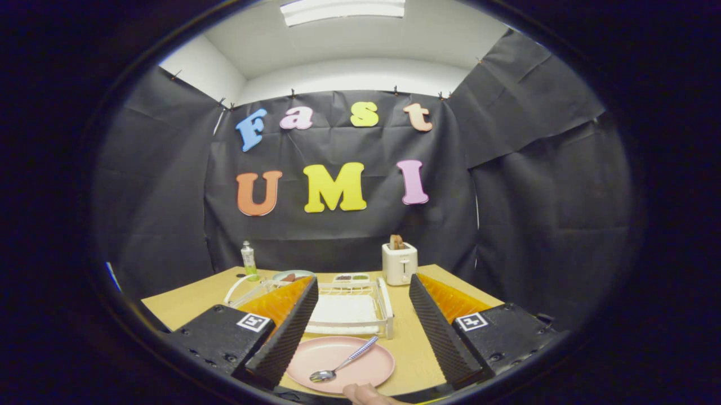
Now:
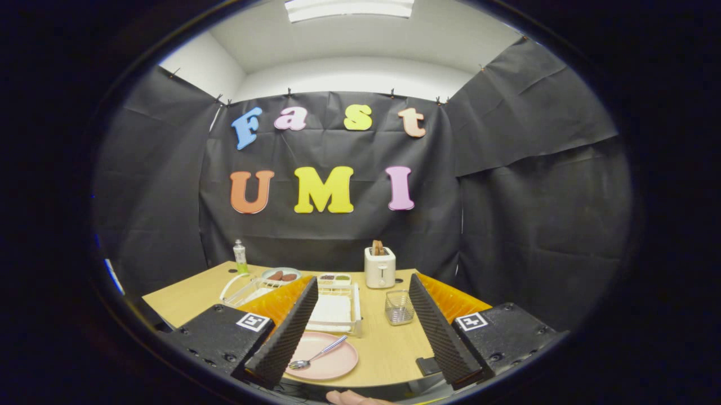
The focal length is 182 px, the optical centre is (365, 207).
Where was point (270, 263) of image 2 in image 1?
[282, 267]
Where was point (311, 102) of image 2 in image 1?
[316, 102]
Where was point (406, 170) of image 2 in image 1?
[418, 163]
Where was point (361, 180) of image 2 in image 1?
[373, 175]
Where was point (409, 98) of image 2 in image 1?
[413, 94]
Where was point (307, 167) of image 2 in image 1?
[316, 165]
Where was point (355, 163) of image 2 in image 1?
[365, 159]
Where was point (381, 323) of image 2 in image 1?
[411, 322]
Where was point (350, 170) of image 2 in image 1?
[361, 165]
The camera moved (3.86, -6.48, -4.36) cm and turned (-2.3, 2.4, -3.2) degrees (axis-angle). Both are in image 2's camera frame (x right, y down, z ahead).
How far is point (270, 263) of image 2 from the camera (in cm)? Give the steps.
Same point in image 1: (282, 267)
Lens distortion: too large to triangulate
Depth by eye ≈ 94.7 cm
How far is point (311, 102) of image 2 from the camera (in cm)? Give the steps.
Same point in image 1: (316, 102)
Lens distortion: too large to triangulate
Depth by eye ≈ 104.6 cm
